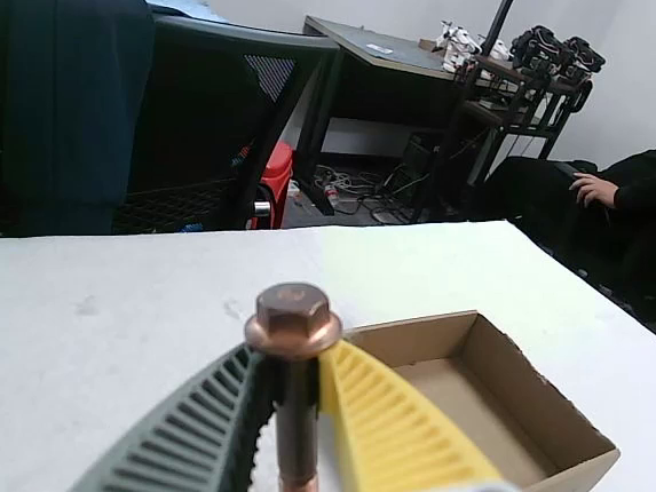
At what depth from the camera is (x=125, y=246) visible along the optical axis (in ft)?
1.708

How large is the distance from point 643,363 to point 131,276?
57.0 centimetres

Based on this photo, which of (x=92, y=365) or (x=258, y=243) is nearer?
(x=92, y=365)

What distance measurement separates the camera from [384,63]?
199.0 cm

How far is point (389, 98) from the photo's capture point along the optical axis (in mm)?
2513

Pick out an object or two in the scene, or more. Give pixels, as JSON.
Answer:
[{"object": "copper bolt", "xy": [289, 402]}]

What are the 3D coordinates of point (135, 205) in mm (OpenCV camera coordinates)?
(-311, -66, 835)

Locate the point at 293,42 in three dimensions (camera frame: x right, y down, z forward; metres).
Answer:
(-0.047, -0.276, 0.699)

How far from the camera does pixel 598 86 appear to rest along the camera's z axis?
8.039ft

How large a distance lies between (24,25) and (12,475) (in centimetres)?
37.3

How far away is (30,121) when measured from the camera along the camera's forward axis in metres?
0.498

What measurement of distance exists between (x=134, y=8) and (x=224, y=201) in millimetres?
506

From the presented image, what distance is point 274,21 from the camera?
7.580ft

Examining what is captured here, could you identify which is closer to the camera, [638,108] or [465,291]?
[465,291]

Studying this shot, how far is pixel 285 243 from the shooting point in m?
0.604

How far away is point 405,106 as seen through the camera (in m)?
2.568

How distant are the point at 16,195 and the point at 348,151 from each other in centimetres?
229.5

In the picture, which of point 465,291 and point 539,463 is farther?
point 465,291
